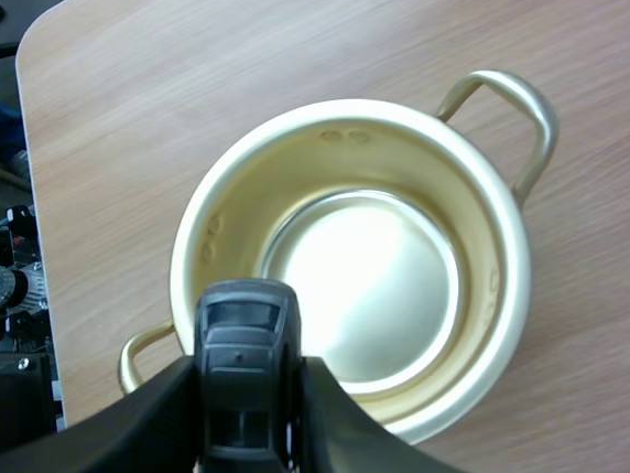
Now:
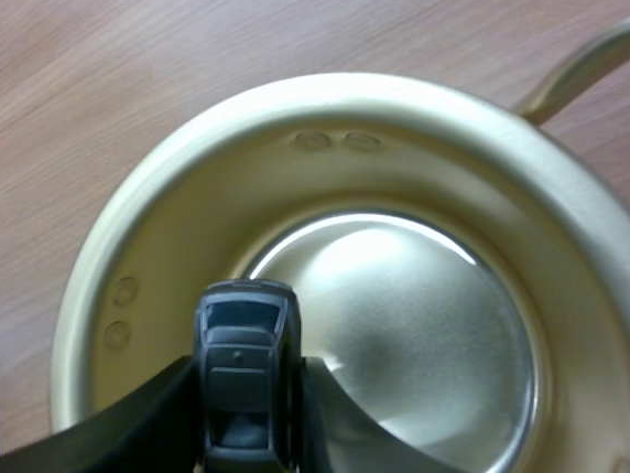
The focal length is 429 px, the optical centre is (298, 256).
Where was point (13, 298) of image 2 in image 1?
[79, 273]
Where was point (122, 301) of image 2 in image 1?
[210, 233]
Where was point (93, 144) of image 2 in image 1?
[153, 160]
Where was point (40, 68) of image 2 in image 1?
[109, 109]
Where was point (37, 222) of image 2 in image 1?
[104, 216]
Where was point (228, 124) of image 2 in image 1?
[286, 125]
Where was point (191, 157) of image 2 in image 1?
[264, 143]
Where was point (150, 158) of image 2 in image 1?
[239, 144]
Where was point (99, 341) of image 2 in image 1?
[197, 256]
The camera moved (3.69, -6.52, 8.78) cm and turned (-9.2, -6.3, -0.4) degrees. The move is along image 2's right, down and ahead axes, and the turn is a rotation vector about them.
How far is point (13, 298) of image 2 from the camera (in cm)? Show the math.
In image 1: (79, 273)
Lens distortion: small
Without the rotation = (79, 273) rotated by (9.2, 6.3, 0.4) degrees = (134, 203)
Shift in x = 134 - 13 = 121 px
Pixels from centre = 134 - 298 = -164 px
Depth = (focal length * move right - pixels from centre * move ahead) / shift = (429 * 3.69 - (-164) * 8.78) / 121 = (1583.01 - (-1439.92)) / 121 = 3022.93 / 121 = 25.0 cm
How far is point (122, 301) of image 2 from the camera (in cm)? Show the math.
In image 1: (210, 233)
Lens distortion: small
Without the rotation = (210, 233) rotated by (9.2, 6.3, 0.4) degrees = (257, 163)
Shift in y = 163 - 301 = -138 px
Pixels from centre = 163 - 256 = -93 px
Depth = (focal length * move down - pixels from centre * move ahead) / shift = (429 * (-6.52) - (-93) * 8.78) / (-138) = (-2797.08 - (-816.54)) / (-138) = -1980.54 / (-138) = 14.4 cm
